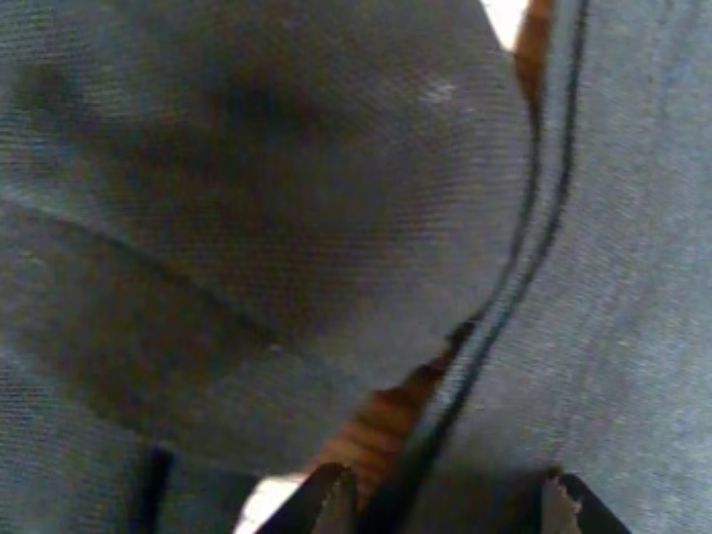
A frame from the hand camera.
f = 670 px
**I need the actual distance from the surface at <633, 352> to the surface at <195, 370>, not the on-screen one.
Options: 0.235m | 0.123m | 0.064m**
0.064m

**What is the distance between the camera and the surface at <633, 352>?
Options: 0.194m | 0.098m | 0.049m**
0.098m

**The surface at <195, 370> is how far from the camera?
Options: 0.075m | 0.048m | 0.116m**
0.075m

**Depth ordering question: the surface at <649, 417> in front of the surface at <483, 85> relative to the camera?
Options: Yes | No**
No

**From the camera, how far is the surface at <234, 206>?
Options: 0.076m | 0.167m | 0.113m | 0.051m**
0.076m

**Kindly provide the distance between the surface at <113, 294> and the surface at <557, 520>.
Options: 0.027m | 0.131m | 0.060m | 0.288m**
0.060m

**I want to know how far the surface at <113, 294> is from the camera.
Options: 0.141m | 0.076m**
0.076m

